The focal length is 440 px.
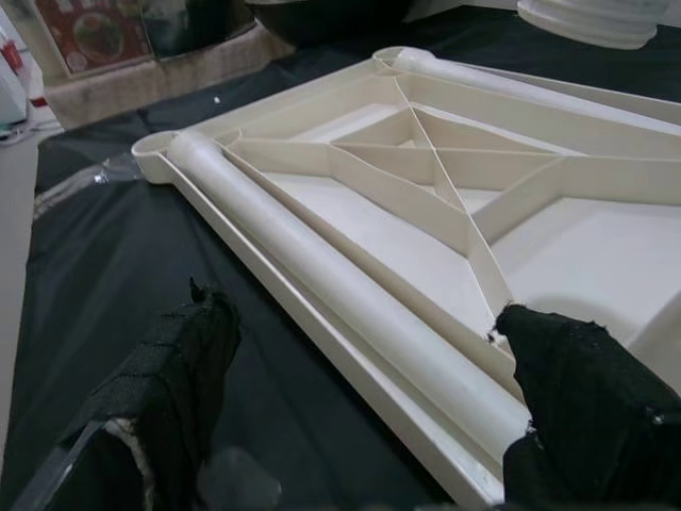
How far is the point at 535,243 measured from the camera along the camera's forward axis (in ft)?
0.930

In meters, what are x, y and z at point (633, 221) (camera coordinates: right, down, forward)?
(0.191, -0.022, 0.286)

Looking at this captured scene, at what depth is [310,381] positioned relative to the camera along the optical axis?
23.6 cm

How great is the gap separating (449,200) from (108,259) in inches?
10.98

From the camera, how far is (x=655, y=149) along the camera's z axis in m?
0.312

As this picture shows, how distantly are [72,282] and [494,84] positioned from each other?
0.415 metres

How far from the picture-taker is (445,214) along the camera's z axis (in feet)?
0.933

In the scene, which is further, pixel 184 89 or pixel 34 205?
pixel 184 89

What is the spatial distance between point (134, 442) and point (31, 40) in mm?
1068

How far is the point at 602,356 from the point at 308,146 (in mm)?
342

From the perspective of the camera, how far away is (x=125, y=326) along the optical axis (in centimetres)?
29.4

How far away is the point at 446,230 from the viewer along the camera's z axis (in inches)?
11.36

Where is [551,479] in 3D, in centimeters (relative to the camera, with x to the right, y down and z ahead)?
(3.6, 3.9, 7.5)

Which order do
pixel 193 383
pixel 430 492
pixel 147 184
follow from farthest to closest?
pixel 147 184
pixel 430 492
pixel 193 383

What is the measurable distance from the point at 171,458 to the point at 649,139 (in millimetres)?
372

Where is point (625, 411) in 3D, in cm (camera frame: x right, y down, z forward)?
(3.9, 2.2, 6.1)

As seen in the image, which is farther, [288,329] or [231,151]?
[231,151]

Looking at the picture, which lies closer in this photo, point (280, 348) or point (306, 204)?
point (280, 348)

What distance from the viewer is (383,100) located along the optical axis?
0.487 m

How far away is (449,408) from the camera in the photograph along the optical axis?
0.607ft

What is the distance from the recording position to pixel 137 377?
6.8cm

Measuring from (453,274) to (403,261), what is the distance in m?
0.034

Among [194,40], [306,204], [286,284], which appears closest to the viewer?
[286,284]
